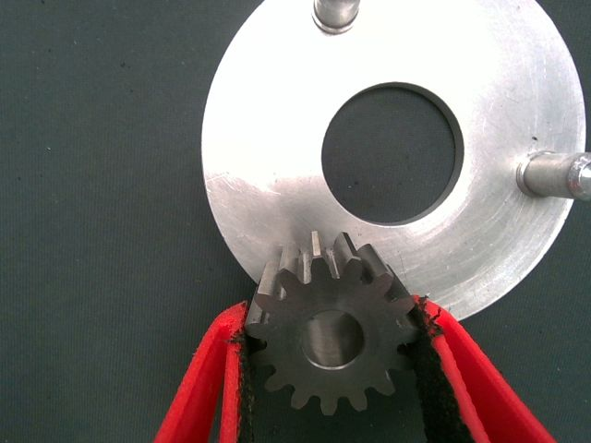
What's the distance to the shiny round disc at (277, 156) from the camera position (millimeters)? 126
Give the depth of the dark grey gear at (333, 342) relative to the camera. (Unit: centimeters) 9
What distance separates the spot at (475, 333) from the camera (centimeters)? 15
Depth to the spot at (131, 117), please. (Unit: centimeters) 13
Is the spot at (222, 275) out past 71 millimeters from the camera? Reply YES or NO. YES
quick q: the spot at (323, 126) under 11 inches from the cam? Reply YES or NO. YES
